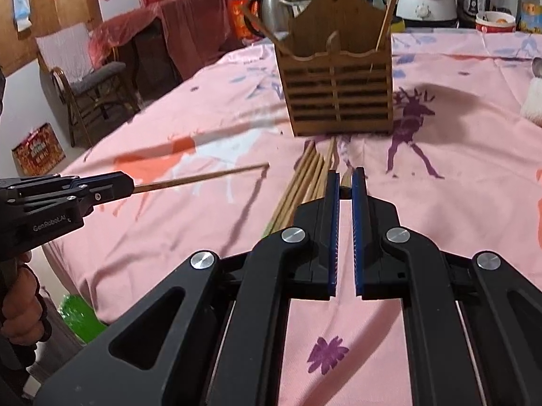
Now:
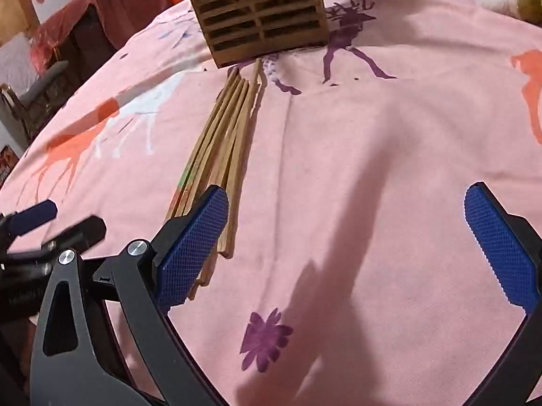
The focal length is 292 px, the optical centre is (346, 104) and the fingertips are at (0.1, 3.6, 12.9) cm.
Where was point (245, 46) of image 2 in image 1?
[321, 123]
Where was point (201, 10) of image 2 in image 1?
[288, 85]
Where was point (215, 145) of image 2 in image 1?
[294, 210]
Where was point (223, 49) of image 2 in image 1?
[302, 121]
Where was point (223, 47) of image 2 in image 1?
[302, 119]
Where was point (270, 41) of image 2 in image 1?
[344, 123]
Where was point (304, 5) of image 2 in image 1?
[378, 100]
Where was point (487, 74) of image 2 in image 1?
[515, 185]
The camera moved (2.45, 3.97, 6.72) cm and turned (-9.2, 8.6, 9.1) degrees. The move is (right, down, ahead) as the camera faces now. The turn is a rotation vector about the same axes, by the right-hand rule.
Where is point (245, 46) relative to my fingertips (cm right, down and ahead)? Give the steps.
In image 1: (321, 123)
Lens distortion: too large to triangulate
Depth ≈ 31.6 cm
Right of the camera ≈ -11.7 cm
Down from the camera ≈ -6.7 cm
From the fingertips = (right, down, depth) - fingertips = (-11.7, -6.7, 31.6) - (0.1, 3.6, 12.9) = (-11.8, -10.3, 18.7) cm
Between the fingers? no
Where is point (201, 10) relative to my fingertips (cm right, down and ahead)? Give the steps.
In image 1: (288, 85)
Lens distortion: too large to triangulate
Depth ≈ 28.7 cm
Right of the camera ≈ -16.4 cm
Down from the camera ≈ -10.6 cm
From the fingertips = (right, down, depth) - fingertips = (-16.4, -10.6, 28.7) - (0.1, 3.6, 12.9) = (-16.5, -14.2, 15.8) cm
Between the fingers? no
